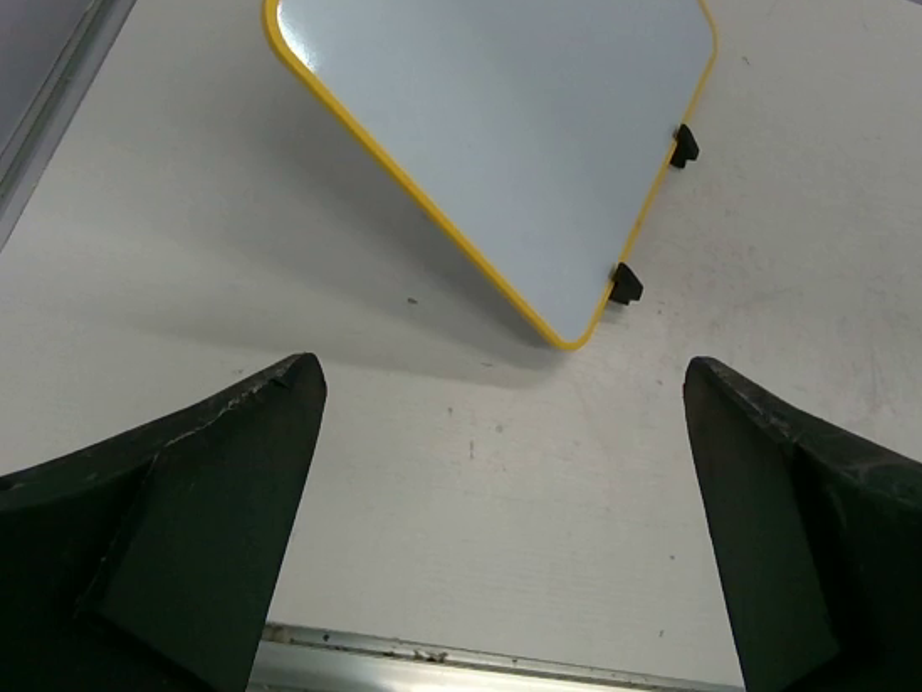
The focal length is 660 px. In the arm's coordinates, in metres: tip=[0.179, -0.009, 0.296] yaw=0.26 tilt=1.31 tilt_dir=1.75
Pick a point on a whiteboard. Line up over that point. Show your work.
Whiteboard: at (487, 71)
Where the gripper would land: (388, 505)
Offset right in the picture ≈ 0.027 m
Offset up in the picture ≈ 0.234 m
Picture right, in the arm's axes = (cos(yaw), sin(yaw)) = (cos(0.26), sin(0.26)) = (0.966, 0.257)
Picture up, in the arm's axes = (-sin(yaw), cos(yaw)) = (-0.257, 0.966)
Move = offset right × picture right + offset up × picture up = 0.027 × (0.966, 0.257) + 0.234 × (-0.257, 0.966) = (-0.034, 0.233) m
Target = tip + move = (0.179, -0.009) + (-0.034, 0.233) = (0.145, 0.224) m
Distance to move = √((-0.034)² + 0.233²) = 0.235 m
Lined up already (within 0.02 m)? 0.235 ≥ 0.02, so no
